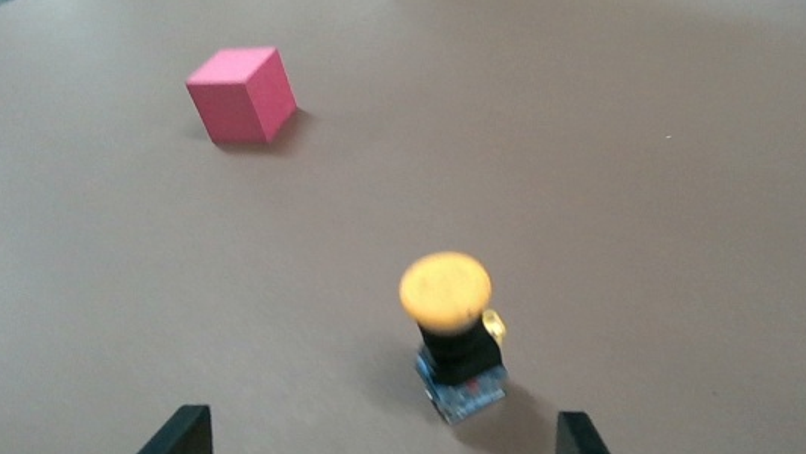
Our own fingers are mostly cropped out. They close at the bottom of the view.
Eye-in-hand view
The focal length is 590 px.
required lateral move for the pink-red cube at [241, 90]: left
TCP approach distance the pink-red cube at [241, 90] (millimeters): 319
